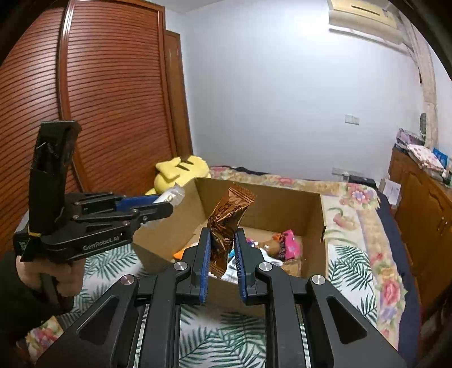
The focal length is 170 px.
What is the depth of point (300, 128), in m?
1.662
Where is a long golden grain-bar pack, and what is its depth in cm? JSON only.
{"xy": [225, 219], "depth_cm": 11.4}
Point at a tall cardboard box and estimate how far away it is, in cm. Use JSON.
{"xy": [278, 210], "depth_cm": 38.0}
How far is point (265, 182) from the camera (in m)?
1.199
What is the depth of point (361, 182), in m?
1.459
